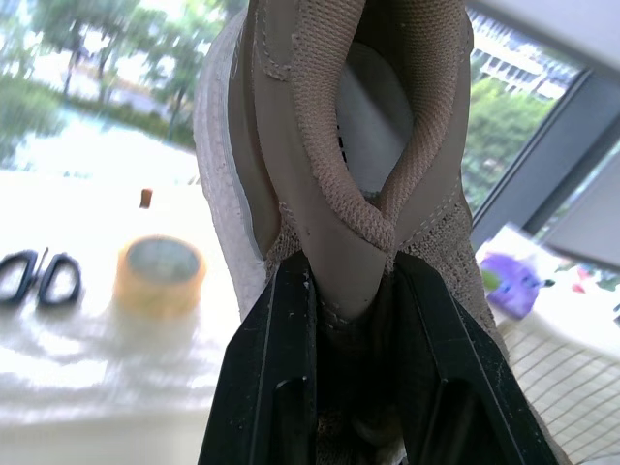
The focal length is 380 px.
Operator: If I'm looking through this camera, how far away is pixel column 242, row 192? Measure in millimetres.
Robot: 103 mm
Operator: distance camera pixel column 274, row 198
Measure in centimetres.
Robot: 8.9 cm
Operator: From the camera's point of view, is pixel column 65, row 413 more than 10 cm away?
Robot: yes
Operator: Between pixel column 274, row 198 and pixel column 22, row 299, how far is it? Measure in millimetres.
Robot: 348 mm
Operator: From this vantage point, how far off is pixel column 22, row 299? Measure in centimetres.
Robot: 32.7 cm
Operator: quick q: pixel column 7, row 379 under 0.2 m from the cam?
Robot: no
